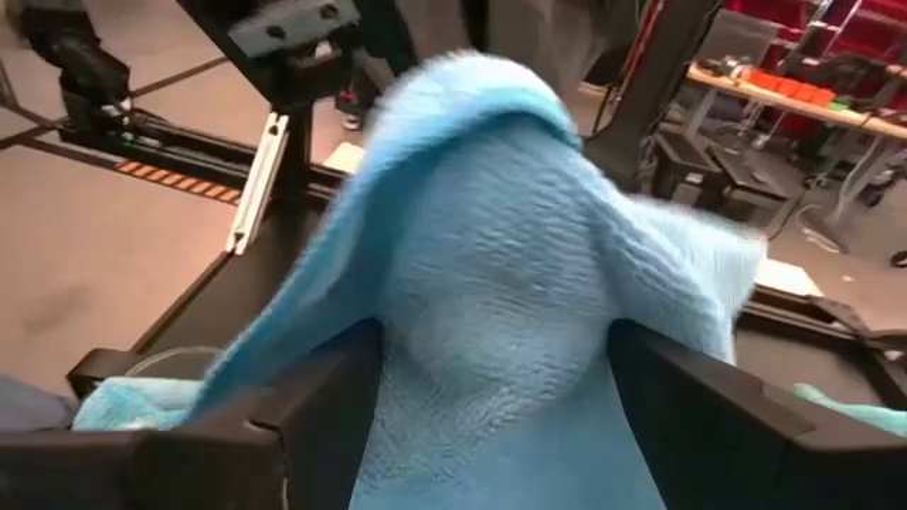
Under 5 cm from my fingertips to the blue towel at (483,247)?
yep
